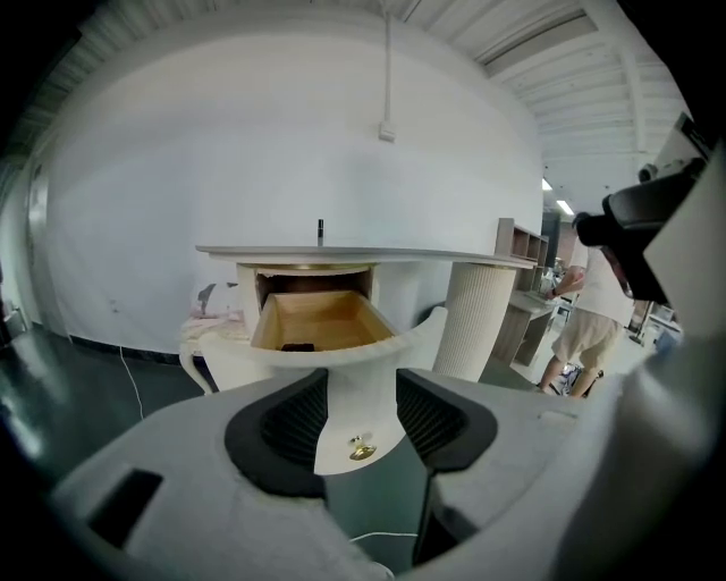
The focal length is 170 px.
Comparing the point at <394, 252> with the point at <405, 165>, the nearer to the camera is the point at <394, 252>.
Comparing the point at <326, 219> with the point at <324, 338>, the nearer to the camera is the point at <324, 338>.
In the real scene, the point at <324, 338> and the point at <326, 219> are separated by 58.5 cm, point to point.
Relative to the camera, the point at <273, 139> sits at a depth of 56.7 cm.
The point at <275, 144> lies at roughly 57.8 cm from the camera.
